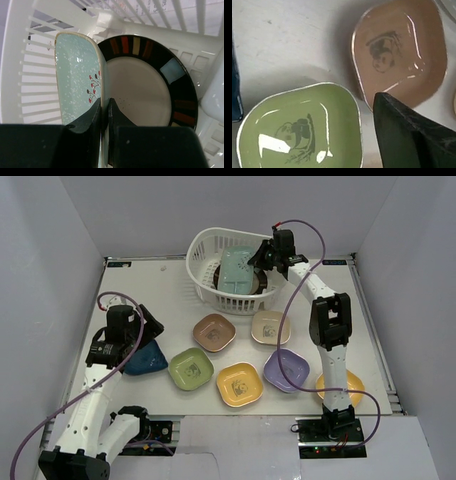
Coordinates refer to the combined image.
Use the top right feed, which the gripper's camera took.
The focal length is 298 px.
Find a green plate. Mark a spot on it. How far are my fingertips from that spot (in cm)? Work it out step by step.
Where the fingertips would meet: at (299, 97), depth: about 14.9 cm
Green plate: at (299, 159), depth: about 35.6 cm
Forward = object depth - fingertip depth = 35.6 - 14.9 = 20.7 cm
Right of the fingertips: about -0.6 cm
Down from the fingertips: about 9.8 cm
Straight-line distance = sqrt(forward^2 + right^2 + down^2) = sqrt(20.7^2 + (-0.6)^2 + 9.8^2) = 22.9 cm
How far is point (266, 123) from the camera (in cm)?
33.0
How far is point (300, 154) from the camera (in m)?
0.355
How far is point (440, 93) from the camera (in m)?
0.452
